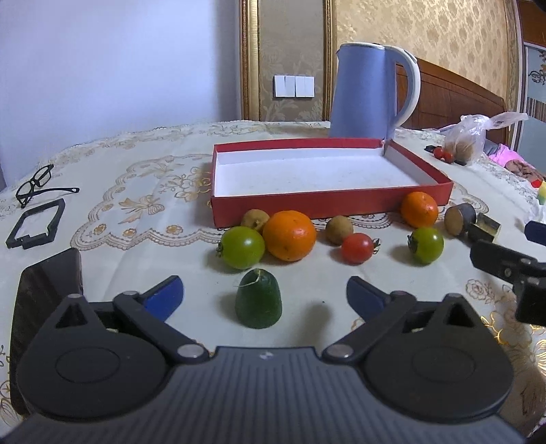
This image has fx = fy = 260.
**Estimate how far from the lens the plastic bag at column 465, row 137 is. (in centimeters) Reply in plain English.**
Looking through the camera, the plastic bag at column 465, row 137 is about 41.2 cm away.

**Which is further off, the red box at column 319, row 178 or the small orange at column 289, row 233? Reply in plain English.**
Between the red box at column 319, row 178 and the small orange at column 289, row 233, the greater distance from the camera belongs to the red box.

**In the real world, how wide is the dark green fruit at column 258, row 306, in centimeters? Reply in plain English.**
Width-wise, the dark green fruit at column 258, row 306 comes in at 2.7 cm.

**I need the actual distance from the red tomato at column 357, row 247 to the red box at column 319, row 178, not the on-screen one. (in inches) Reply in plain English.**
The red tomato at column 357, row 247 and the red box at column 319, row 178 sit about 6.7 in from each other.

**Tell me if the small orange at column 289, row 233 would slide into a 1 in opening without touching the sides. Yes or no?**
No

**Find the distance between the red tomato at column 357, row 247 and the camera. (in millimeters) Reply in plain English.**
Relative to the camera, the red tomato at column 357, row 247 sits at a depth of 198 mm.

